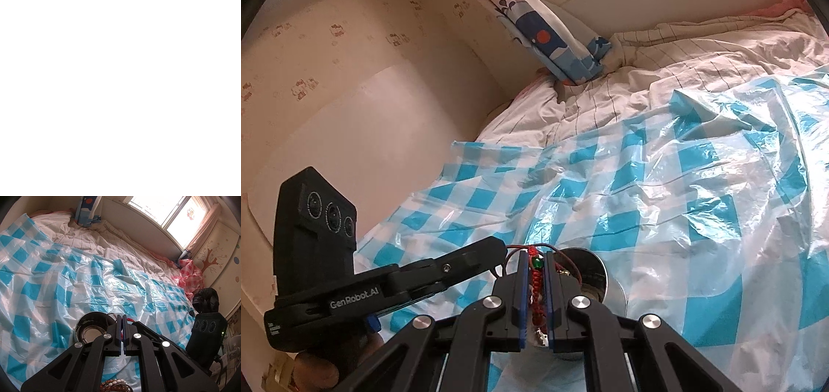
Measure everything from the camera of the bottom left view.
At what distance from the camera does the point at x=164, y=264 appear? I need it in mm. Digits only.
1087

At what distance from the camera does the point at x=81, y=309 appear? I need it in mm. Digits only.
222

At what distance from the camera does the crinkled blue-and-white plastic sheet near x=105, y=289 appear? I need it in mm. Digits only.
321

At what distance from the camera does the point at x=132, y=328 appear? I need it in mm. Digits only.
92

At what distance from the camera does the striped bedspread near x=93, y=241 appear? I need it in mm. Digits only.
563

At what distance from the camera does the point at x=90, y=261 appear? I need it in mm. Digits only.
401

